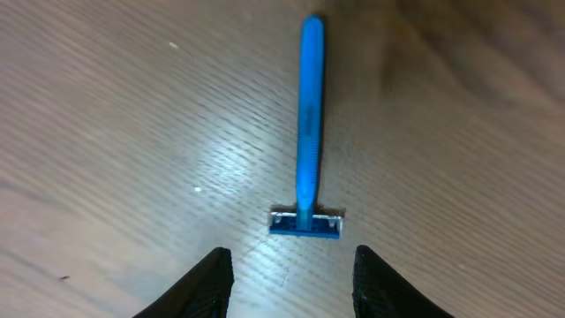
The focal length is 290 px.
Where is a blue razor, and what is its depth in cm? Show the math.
Location: (298, 222)
Edge pixels: (305, 235), (323, 28)
Size in the image = sqrt((323 - 305)^2 + (235 - 28)^2) = 208 px
Actual size: about 10.8 cm
Depth = focal length * actual size / size in the image = 290 * 10.8 / 208 = 15.1 cm
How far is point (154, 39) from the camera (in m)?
0.144
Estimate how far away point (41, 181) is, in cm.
18.2
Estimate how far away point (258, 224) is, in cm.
17.5
